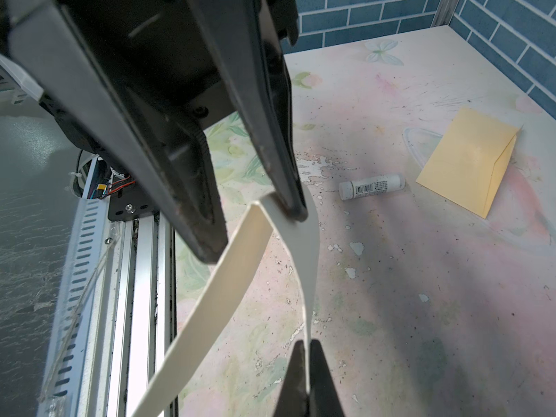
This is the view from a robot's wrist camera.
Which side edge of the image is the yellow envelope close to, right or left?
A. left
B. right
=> B. right
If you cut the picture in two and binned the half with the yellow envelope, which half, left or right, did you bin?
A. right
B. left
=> A. right
